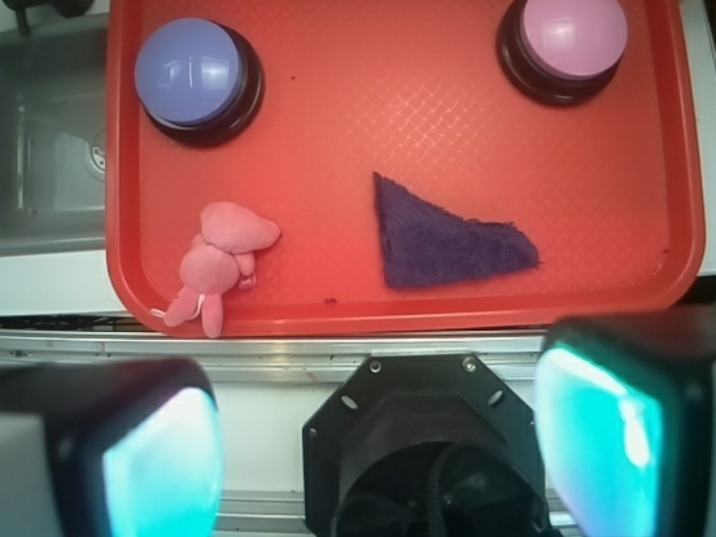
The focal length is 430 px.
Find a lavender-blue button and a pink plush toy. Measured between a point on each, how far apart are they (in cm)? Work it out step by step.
Lavender-blue button: pixel (190, 74), depth: about 26.6 cm
Pink plush toy: pixel (218, 262), depth: about 26.5 cm
Offset across the image: about 12.1 cm
Depth offset = 26.6 - 26.5 = 0.1 cm
Straight-line distance = sqrt(offset across the image^2 + depth offset^2) = sqrt(12.1^2 + 0.1^2) = 12.1 cm
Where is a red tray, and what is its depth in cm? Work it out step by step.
Position in the image: (369, 16)
Opposite edges: (108, 127), (693, 121)
Apparent size = sqrt((693 - 108)^2 + (127 - 121)^2) = 585 px
Physical size: about 40.7 cm
Depth = focal length * physical size / apparent size = 430 * 40.7 / 585 = 29.9 cm
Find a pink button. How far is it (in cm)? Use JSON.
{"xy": [573, 22], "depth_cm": 26.2}
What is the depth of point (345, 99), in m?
0.299
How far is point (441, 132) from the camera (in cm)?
29.7
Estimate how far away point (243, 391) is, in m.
0.285
